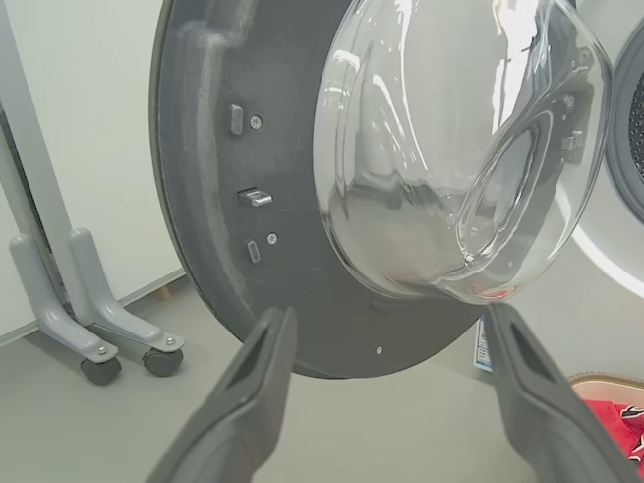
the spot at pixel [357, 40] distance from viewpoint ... 30.2 cm.
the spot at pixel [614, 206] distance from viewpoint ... 57.3 cm.
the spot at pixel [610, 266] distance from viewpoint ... 60.5 cm.
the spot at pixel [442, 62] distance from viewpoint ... 29.5 cm.
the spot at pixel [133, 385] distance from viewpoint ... 77.5 cm.
